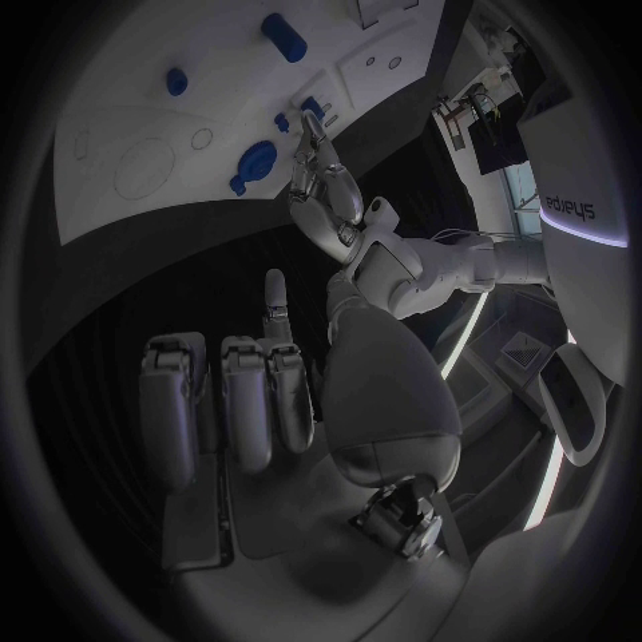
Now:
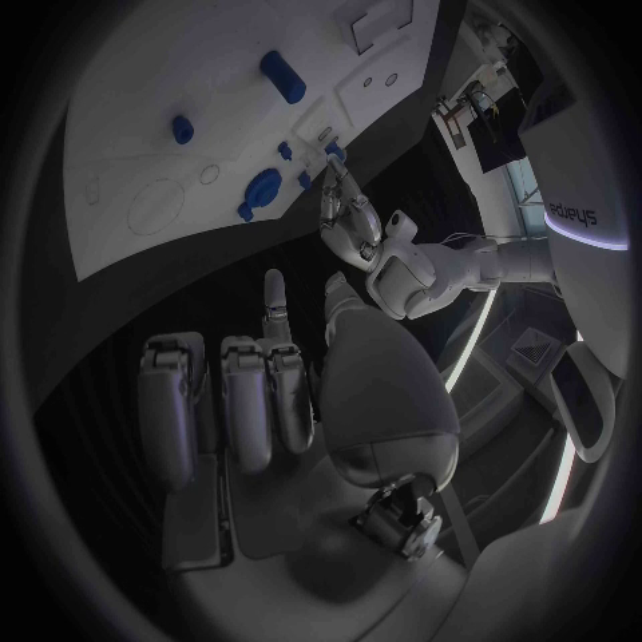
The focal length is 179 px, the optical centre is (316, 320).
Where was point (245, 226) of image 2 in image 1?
[237, 202]
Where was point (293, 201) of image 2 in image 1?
[288, 181]
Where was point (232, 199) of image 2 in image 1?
[224, 170]
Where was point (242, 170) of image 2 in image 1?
[237, 139]
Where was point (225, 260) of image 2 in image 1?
[215, 238]
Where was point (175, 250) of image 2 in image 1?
[163, 221]
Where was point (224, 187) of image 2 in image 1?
[216, 156]
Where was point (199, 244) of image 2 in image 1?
[189, 216]
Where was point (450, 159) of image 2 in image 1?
[448, 159]
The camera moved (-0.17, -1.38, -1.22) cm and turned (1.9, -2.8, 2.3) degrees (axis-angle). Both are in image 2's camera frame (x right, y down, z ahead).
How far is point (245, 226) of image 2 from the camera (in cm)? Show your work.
Match in image 1: (237, 202)
Lens distortion: too large to triangulate
Depth ≈ 31.6 cm
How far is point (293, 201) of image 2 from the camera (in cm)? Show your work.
Match in image 1: (288, 181)
Lens distortion: too large to triangulate
Depth ≈ 37.3 cm
